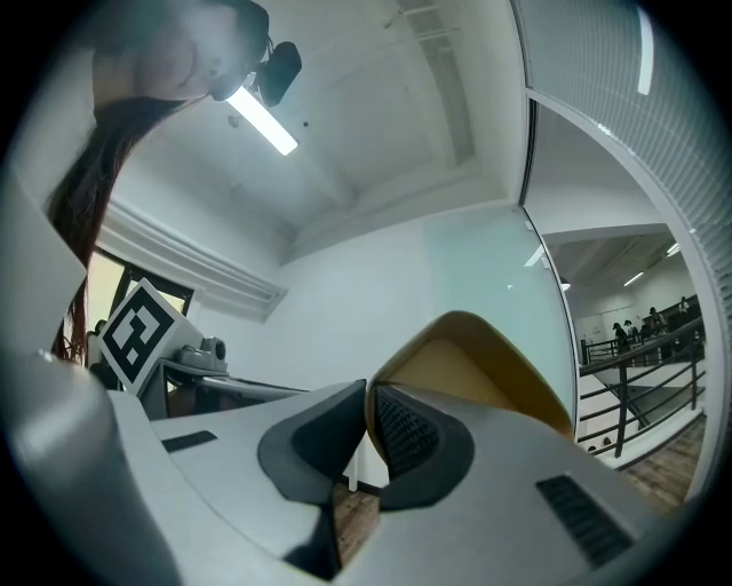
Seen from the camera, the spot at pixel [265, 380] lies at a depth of 2.014 m.
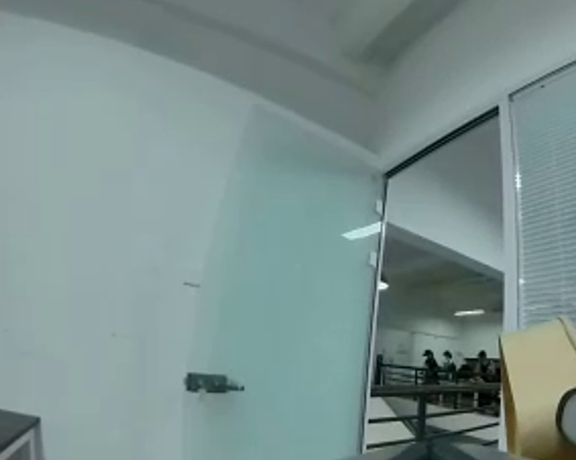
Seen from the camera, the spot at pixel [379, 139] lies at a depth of 2.413 m.
